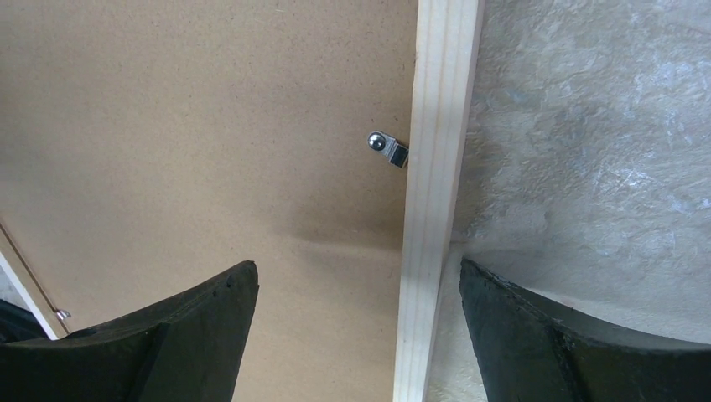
<question>Along the gripper's forward direction, how far do the fingertips have left to the brown backing board seen at <194, 109>? (Unit: meters)</question>
<answer>Approximately 0.056 metres.</answer>
<question>Along the gripper's forward direction, how far do the fingertips have left to the wood strip seen at <448, 18>? (Unit: meters)</question>
<answer>Approximately 0.022 metres.</answer>
<question>Figure out whether the brown backing board seen at <194, 109> lies left or right of the hand.</question>
<answer>Left.</answer>
<question>In this picture, the wood strip seen at <448, 18> is left of the gripper or right?</question>
<answer>Right.</answer>
